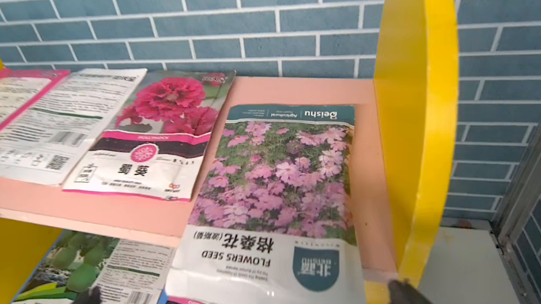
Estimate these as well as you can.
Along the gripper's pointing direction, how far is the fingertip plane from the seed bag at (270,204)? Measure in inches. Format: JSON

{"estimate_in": 4.6}

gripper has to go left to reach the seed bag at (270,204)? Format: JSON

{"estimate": false}

